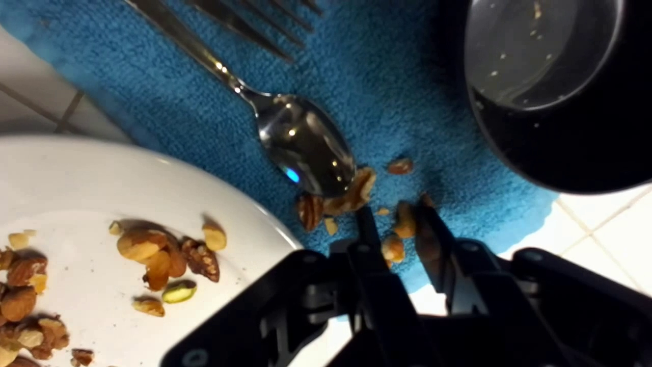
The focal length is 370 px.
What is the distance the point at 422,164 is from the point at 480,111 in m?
0.032

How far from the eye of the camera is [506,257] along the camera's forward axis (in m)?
0.194

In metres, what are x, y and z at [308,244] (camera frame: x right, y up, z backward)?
(-0.010, -0.028, -0.180)

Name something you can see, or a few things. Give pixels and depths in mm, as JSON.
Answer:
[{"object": "fluffy blue towel", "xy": [193, 112], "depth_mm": 146}]

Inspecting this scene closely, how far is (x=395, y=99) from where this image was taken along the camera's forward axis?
148 mm

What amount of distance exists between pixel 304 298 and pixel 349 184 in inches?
2.41

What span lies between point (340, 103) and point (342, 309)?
7.7 cm

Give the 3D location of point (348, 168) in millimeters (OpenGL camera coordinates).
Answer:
(8, 7, -155)

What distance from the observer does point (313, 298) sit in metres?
0.116

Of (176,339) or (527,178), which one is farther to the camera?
(176,339)

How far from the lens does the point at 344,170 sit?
15.5 centimetres

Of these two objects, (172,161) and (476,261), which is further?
(172,161)

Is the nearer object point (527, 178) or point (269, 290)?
point (269, 290)

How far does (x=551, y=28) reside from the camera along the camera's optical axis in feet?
0.455

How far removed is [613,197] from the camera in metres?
0.184

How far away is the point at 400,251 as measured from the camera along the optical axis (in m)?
0.178

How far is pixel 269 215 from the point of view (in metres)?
0.154

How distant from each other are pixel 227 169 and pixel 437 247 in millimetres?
91
